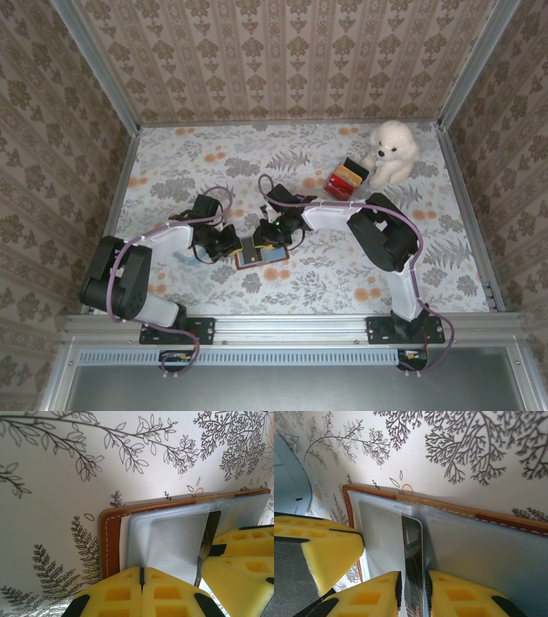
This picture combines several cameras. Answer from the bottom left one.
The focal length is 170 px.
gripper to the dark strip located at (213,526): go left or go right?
right
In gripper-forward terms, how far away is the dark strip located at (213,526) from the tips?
2.8 centimetres
